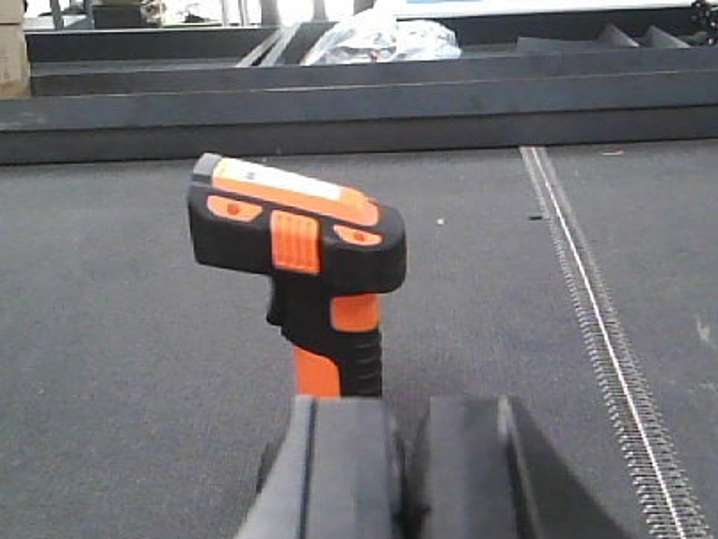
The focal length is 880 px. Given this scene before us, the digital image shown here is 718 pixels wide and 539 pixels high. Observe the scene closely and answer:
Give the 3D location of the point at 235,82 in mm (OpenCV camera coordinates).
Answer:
(-170, -257, 1211)

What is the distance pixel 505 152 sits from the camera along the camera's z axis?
3.204ft

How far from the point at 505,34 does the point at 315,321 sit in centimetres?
168.0

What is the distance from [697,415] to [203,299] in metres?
0.374

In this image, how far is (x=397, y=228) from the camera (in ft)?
1.364

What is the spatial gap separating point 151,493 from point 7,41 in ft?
3.026

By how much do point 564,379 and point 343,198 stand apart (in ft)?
0.745

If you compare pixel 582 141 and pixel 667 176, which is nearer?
pixel 667 176

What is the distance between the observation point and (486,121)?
98.5cm

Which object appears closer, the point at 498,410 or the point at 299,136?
the point at 498,410

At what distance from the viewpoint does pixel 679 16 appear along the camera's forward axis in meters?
1.865

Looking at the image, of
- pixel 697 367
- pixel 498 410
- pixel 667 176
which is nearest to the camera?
pixel 498 410

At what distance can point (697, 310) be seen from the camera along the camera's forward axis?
24.78 inches

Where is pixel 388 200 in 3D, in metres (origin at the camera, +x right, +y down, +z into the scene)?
(0.029, -0.068, 0.868)

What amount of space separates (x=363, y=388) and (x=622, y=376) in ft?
0.658

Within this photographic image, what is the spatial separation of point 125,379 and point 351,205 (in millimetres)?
261

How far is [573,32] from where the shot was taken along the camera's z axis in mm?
1953

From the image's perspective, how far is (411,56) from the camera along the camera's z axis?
63.65 inches

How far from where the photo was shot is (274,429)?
1.762 feet

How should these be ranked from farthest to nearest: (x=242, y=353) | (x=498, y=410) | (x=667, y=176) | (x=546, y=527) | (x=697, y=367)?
(x=667, y=176), (x=242, y=353), (x=697, y=367), (x=498, y=410), (x=546, y=527)

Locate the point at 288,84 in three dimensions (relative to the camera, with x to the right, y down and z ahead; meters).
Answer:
(-0.097, -0.255, 1.208)

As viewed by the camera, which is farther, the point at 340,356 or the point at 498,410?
the point at 340,356

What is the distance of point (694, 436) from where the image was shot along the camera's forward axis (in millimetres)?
502
